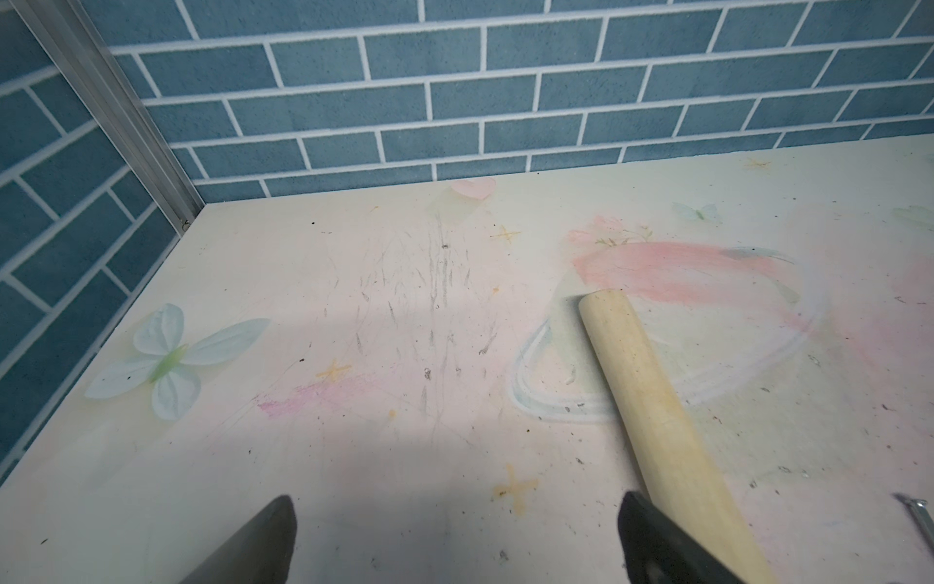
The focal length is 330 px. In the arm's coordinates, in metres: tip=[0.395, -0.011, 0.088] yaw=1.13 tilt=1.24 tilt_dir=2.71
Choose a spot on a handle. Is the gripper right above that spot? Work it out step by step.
Handle: pixel (686, 483)
Where the gripper would land: (461, 555)
Gap right in the picture ≈ 0.106 m
Gap up in the picture ≈ 0.022 m
Picture right, in the arm's axes = (cos(yaw), sin(yaw)) = (cos(1.13), sin(1.13)) = (0.427, 0.904)
Picture up, in the arm's axes = (-sin(yaw), cos(yaw)) = (-0.904, 0.427)
Move = gap right × picture right + gap up × picture up = 0.106 × (0.427, 0.904) + 0.022 × (-0.904, 0.427) = (0.025, 0.105) m
Target = tip + move = (0.395, -0.011) + (0.025, 0.105) = (0.420, 0.094) m
Distance to move = √(0.025² + 0.105²) = 0.108 m
Lined up (within 0.02 m)? 0.108 ≥ 0.02, so no
